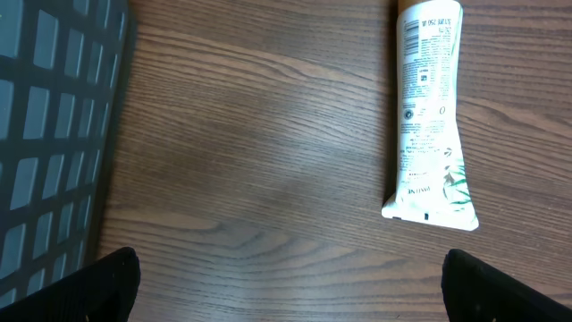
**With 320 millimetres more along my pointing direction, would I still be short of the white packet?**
no

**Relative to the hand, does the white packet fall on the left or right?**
right

